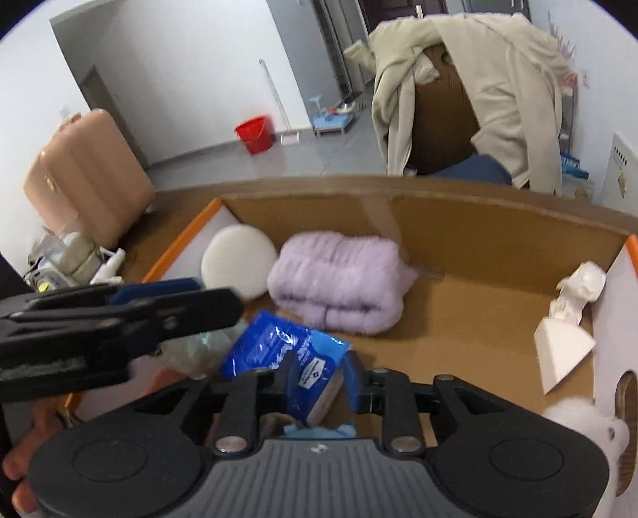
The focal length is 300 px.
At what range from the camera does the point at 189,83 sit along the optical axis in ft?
7.548

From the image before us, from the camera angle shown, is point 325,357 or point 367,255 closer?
point 325,357

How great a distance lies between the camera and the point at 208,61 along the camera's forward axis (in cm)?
203.7

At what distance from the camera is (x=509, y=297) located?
181 mm

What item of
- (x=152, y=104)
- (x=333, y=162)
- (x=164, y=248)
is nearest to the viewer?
(x=164, y=248)

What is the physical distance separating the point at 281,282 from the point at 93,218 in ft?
1.247

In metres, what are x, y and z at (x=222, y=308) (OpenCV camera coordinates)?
(-0.044, 0.009, 0.128)

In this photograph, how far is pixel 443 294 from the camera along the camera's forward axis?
7.88 inches

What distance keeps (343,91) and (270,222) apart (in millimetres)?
3371

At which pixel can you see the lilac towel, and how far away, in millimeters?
[339, 287], 186 millimeters

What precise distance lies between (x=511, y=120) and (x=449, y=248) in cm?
60.8

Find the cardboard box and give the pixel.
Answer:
[499,223]

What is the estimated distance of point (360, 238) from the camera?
0.216 metres

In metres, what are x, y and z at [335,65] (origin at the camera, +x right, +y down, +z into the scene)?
(0.156, -2.408, 2.546)

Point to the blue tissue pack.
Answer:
[291,351]

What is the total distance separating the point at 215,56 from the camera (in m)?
1.981

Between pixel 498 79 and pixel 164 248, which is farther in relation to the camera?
pixel 498 79

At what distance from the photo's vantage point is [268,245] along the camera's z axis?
9.23 inches

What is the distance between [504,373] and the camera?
0.152 meters

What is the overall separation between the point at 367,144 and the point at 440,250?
216.4 cm
